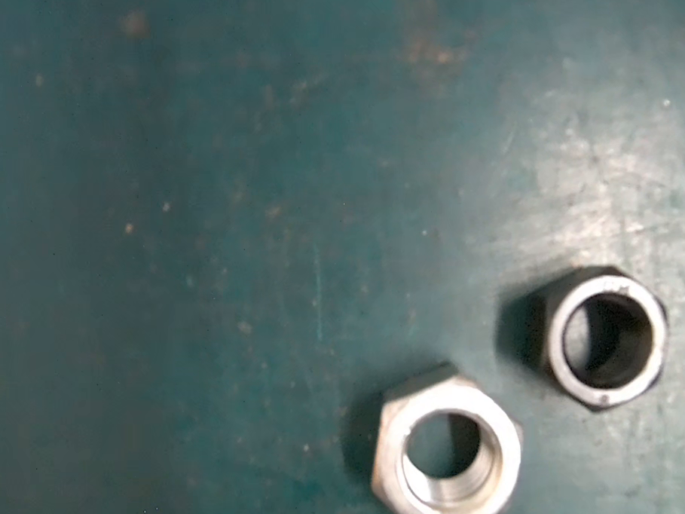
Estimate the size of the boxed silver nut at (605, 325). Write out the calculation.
Actual size ≈ 2.1 cm
Endpoints: (605, 267), (605, 408)
Size in pixels = 408 − 267 = 141 px
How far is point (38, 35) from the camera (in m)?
0.084
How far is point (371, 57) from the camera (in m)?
0.087
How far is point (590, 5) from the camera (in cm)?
8.8
